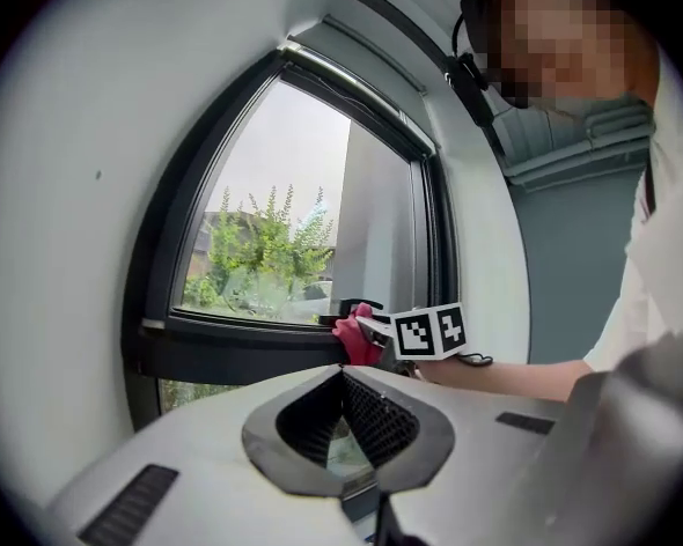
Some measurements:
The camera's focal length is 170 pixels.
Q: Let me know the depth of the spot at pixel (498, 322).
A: 40.3 cm.
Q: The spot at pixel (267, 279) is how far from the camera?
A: 35.5 cm.
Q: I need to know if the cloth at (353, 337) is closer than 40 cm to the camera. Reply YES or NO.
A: YES.
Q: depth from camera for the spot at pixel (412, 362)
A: 23.6 cm.
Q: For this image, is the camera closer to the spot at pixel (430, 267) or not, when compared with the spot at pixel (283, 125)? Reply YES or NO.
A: NO.
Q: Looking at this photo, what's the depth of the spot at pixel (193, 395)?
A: 24.1 cm.
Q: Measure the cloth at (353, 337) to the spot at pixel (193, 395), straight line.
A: 35.3 cm.
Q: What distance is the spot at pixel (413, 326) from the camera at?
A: 20.5 cm.
